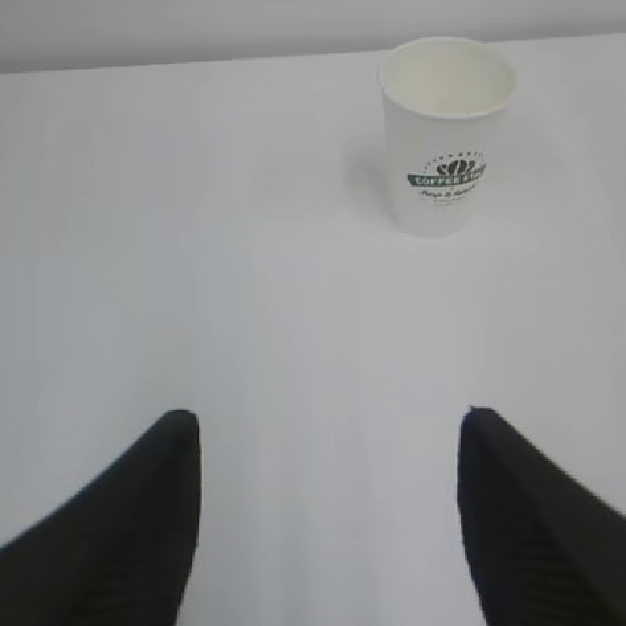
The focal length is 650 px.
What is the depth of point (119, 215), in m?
0.51
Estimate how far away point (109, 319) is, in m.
0.44
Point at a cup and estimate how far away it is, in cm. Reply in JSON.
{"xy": [447, 86], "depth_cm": 45.4}
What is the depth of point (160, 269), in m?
0.47
